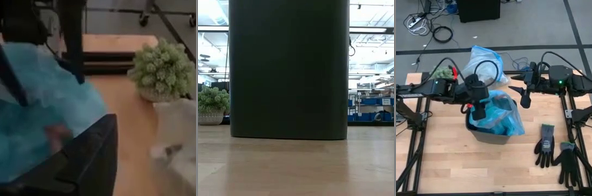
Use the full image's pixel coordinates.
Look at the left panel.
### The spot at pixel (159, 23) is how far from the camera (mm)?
2668 mm

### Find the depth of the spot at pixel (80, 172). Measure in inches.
2.5 in

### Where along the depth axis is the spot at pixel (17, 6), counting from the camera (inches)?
9.0 in

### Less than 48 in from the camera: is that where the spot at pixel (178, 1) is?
No

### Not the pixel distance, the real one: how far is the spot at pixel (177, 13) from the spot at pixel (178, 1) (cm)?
21.2 cm

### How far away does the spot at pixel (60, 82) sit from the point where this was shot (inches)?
10.2 in

